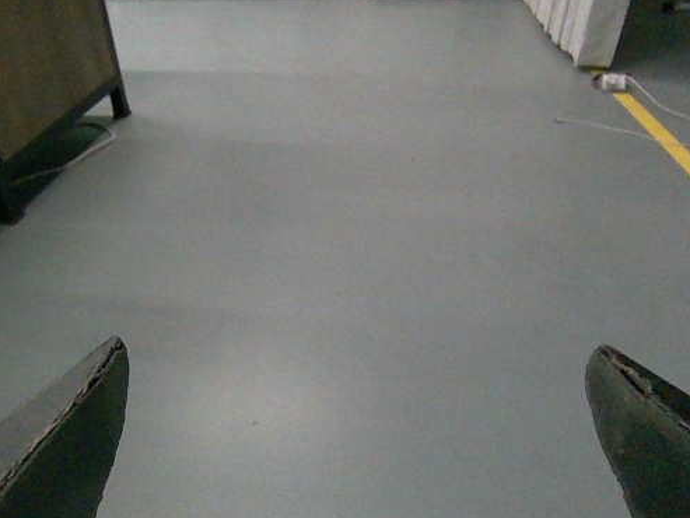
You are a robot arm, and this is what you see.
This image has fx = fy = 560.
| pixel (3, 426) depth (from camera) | 7.3 centimeters |
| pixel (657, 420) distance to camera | 8.5 centimeters |
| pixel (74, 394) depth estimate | 7.9 centimeters |
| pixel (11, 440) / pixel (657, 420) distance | 9.0 centimeters |
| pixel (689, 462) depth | 8.0 centimeters |
